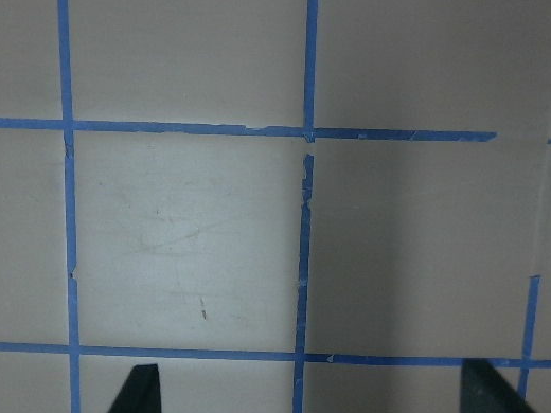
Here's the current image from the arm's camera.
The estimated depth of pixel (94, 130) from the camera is 48 cm.
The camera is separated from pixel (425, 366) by 53 cm.
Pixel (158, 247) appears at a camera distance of 50 cm.
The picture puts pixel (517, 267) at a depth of 51 cm.
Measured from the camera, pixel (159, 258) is 51 cm away.
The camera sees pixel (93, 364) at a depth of 53 cm.
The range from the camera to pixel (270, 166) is 49 cm.
